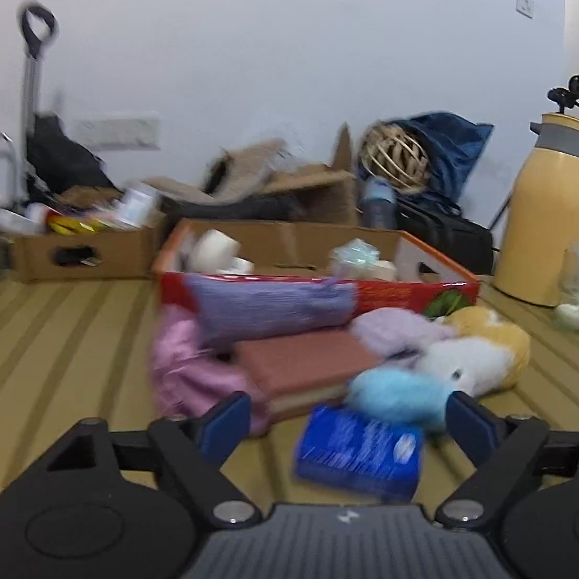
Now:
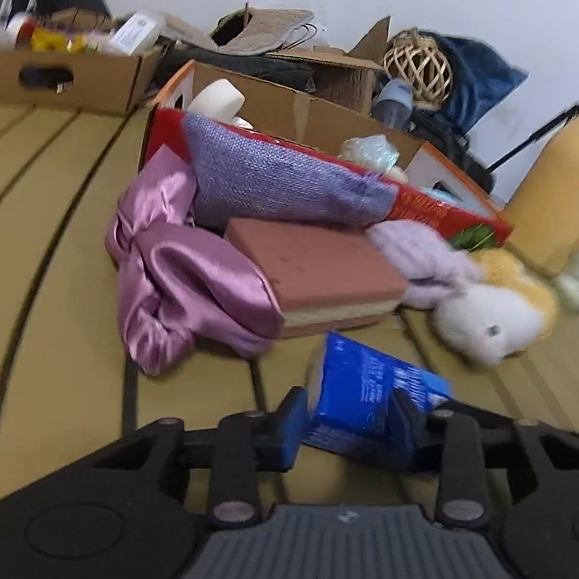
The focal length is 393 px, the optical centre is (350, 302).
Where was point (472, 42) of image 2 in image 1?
[433, 115]
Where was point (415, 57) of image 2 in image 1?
[388, 149]
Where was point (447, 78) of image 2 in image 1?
[421, 158]
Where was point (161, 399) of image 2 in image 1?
hidden
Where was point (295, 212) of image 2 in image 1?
[279, 327]
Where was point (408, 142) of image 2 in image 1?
[386, 236]
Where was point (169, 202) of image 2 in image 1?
[183, 342]
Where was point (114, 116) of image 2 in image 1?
[136, 279]
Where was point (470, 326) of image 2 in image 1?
[436, 376]
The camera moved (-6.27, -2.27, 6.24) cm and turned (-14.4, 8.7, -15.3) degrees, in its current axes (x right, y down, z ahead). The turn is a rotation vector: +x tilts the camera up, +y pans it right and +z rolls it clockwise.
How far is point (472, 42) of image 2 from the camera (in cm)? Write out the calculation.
Match in image 1: (433, 115)
Lens distortion: too large to triangulate
Estimated depth ≈ 81.6 cm
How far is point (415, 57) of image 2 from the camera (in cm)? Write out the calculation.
Match in image 1: (388, 149)
Lens distortion: too large to triangulate
Estimated depth ≈ 81.3 cm
